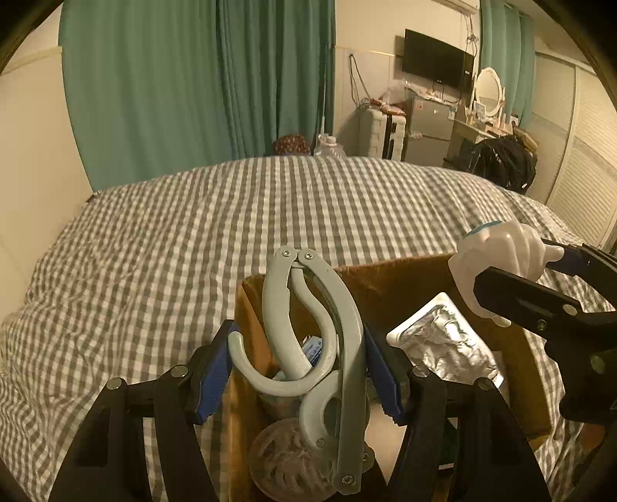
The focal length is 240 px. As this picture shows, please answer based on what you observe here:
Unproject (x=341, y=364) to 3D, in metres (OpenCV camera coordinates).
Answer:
(0.019, 0.044, 0.098)

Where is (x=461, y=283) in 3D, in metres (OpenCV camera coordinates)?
(0.080, 0.009, 0.097)

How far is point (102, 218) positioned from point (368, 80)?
2.087 metres

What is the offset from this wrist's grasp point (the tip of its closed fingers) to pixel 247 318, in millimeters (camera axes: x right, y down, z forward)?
(-37, 5, 37)

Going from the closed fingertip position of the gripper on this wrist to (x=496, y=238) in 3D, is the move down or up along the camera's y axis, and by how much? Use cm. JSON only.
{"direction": "up", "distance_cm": 4.6}

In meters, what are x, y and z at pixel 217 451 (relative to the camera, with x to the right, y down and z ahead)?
(-0.071, 0.164, 0.150)

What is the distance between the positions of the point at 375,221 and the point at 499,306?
0.292 meters

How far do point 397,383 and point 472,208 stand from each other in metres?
0.440

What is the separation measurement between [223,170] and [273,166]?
11.2cm

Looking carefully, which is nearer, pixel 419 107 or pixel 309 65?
pixel 419 107

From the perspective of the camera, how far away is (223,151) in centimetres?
175.1

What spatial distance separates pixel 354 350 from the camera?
0.100 metres

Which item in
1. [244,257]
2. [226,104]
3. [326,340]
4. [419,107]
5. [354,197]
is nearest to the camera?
[326,340]

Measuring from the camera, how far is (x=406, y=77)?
141.1 centimetres

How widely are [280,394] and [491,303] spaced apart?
100 mm

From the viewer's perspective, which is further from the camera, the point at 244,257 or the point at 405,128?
the point at 405,128

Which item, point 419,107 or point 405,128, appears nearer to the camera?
point 419,107

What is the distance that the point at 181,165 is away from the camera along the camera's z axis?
109.9 cm

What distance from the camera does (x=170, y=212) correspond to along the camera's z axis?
1.270 feet

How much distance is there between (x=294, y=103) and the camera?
179.9 cm

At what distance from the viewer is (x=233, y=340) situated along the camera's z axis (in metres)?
0.099

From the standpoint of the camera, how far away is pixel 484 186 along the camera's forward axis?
1.390 feet

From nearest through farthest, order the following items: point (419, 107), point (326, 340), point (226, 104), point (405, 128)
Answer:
point (326, 340), point (419, 107), point (405, 128), point (226, 104)

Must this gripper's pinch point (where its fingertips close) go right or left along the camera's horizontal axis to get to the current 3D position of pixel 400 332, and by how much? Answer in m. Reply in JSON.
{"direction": "right", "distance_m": 0.075}

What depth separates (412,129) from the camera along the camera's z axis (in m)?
1.439

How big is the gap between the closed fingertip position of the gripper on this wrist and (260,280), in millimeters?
56

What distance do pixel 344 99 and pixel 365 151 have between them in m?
0.545
